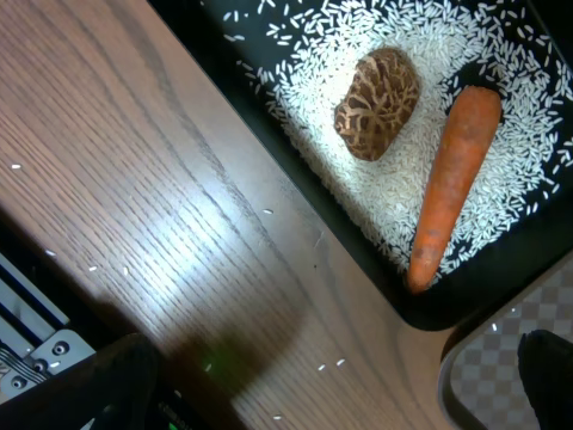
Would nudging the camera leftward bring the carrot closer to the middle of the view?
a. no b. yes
a.

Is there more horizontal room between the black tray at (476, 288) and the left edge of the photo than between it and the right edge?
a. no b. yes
b.

